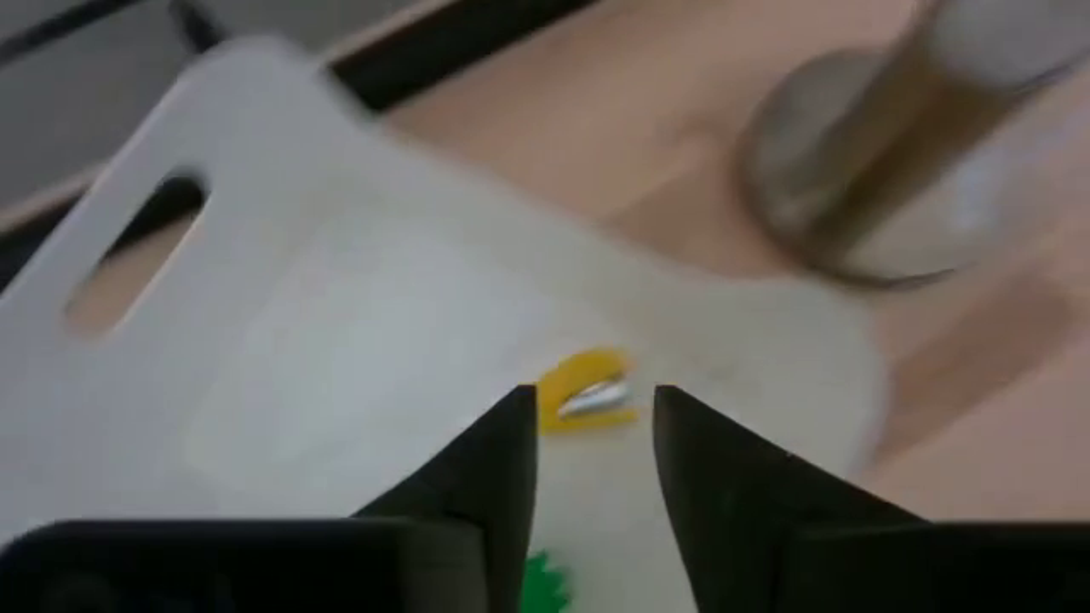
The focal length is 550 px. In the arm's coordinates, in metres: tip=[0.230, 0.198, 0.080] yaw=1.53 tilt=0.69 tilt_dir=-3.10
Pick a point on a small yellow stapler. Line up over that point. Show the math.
Small yellow stapler: pixel (585, 392)
Going straight down, the gripper lands at: (595, 450)
Offset right in the image ≈ -0.003 m
Offset up in the image ≈ 0.020 m
Image right, in the arm's axes = (cos(yaw), sin(yaw)) = (cos(1.53), sin(1.53)) = (0.041, 0.999)
Image up, in the arm's axes = (-sin(yaw), cos(yaw)) = (-0.999, 0.041)
Move = offset right × image right + offset up × image up = -0.003 × (0.041, 0.999) + 0.020 × (-0.999, 0.041) = (-0.020, -0.002) m
New position = tip + move = (0.230, 0.198) + (-0.020, -0.002) = (0.210, 0.196) m
Distance to move = √((-0.020)² + (-0.002)²) = 0.02010 m
Lined up before moving (within 0.02 m)? 0.02010 ≥ 0.02, so no
